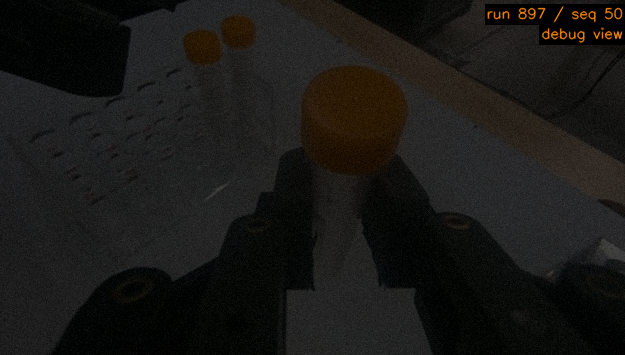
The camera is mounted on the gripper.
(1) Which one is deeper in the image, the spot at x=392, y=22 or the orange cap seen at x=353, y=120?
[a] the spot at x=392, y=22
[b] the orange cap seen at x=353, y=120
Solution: [a]
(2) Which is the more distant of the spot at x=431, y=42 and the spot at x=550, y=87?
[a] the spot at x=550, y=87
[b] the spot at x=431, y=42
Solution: [b]
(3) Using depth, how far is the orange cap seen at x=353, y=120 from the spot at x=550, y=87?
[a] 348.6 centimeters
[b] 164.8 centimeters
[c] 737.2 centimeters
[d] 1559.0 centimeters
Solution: [b]
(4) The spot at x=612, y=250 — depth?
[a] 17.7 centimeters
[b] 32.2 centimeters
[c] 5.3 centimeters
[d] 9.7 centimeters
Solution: [a]
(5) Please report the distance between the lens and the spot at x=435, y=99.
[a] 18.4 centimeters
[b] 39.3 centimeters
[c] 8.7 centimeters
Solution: [b]
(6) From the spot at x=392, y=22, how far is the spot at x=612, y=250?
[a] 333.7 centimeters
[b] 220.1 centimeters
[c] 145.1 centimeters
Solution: [c]
